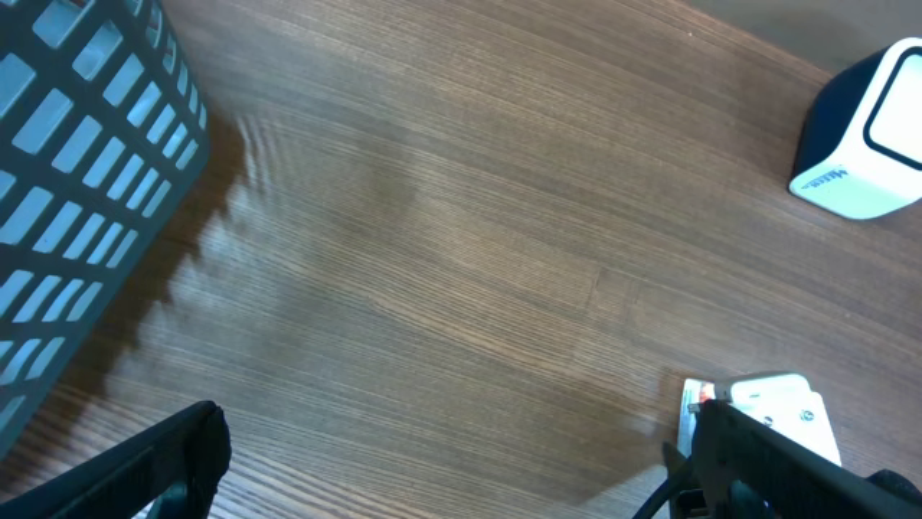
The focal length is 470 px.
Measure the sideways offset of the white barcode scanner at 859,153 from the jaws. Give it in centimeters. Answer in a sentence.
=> The lateral shift required before the jaws line up with the white barcode scanner at 859,153 is 31.9 centimeters right.
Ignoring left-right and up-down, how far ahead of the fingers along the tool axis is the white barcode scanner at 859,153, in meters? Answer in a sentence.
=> Along where the gripper points, the separation between its tips and the white barcode scanner at 859,153 is 0.301 meters.
